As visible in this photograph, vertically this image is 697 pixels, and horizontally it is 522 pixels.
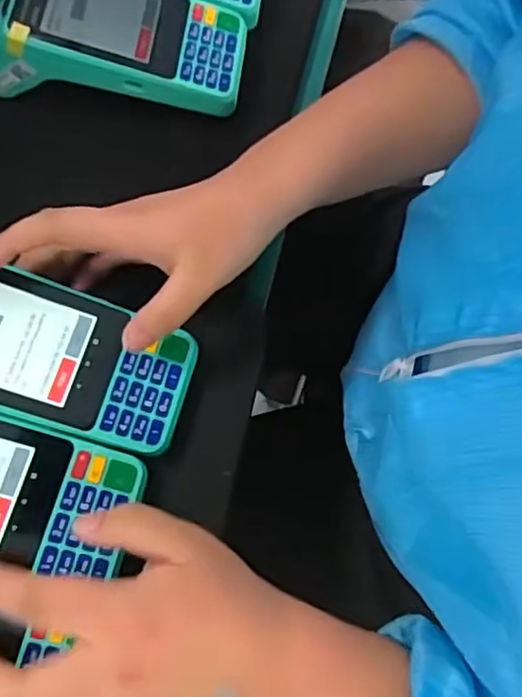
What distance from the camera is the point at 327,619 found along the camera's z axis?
0.986 ft

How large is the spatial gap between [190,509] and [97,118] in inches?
11.10

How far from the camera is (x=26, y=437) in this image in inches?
12.46

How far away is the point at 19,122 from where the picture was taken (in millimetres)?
433

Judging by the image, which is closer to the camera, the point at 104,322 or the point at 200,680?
the point at 200,680

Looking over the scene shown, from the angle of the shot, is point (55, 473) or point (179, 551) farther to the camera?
point (55, 473)

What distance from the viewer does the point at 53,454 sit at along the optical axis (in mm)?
318

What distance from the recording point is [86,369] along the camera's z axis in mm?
332

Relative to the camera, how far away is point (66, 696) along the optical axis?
24.4 cm

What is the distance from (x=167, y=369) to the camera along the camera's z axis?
13.55 inches

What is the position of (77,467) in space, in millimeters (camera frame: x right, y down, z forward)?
(-94, 61, 319)

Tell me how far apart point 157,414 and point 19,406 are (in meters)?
0.070

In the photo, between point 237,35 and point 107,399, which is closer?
point 107,399

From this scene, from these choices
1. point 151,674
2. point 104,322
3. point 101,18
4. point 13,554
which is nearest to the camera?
point 151,674

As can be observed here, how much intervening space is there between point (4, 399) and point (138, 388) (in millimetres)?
67

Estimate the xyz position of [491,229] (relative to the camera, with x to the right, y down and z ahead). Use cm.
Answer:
(9.8, -5.1, 26.5)

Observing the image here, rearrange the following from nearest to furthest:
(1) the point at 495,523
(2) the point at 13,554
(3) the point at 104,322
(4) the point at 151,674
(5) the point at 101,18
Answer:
(1) the point at 495,523
(4) the point at 151,674
(2) the point at 13,554
(3) the point at 104,322
(5) the point at 101,18

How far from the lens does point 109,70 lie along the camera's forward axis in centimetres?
39.3

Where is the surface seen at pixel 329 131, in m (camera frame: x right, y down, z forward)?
(0.038, -0.122, 0.349)

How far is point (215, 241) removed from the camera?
0.325 m

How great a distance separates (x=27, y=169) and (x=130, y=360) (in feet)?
0.603

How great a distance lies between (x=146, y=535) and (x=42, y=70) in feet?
0.981

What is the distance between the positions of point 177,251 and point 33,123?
195 mm
